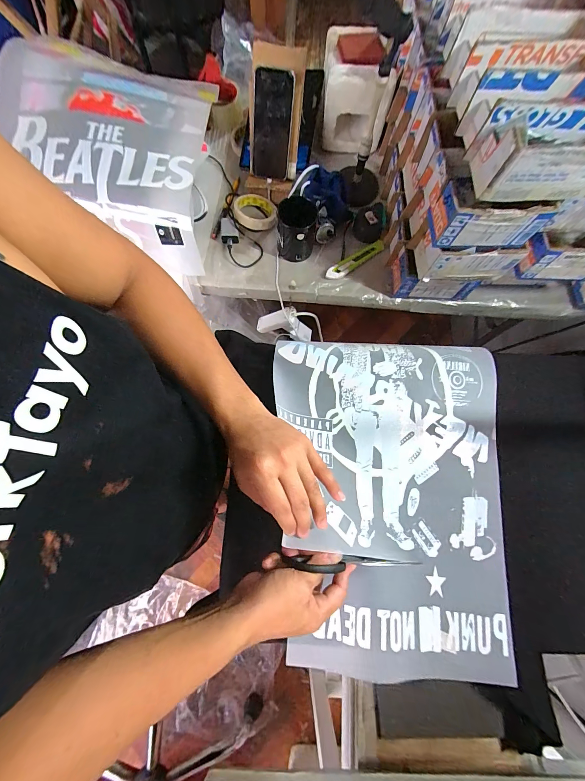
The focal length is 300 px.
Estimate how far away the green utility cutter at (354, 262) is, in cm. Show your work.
Opposite edges: (325, 278), (384, 244)
Real span across the view: about 14.7 cm
Span in the image = sqrt((384 - 325)^2 + (278 - 244)^2) = 68 px
Depth = focal length * real span / span in the image = 300 * 14.7 / 68 = 64.9 cm
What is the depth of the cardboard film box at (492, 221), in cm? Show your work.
Opposite edges: (434, 197), (543, 230)
Real span across the view: about 17.5 cm
Span in the image = sqrt((543 - 434)^2 + (230 - 197)^2) = 114 px
Depth = focal length * real span / span in the image = 300 * 17.5 / 114 = 46.1 cm
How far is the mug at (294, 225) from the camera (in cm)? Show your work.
Opposite edges: (297, 195), (297, 262)
Real span across the view: about 13.8 cm
Span in the image = 262 - 195 = 67 px
Depth = focal length * real span / span in the image = 300 * 13.8 / 67 = 61.8 cm
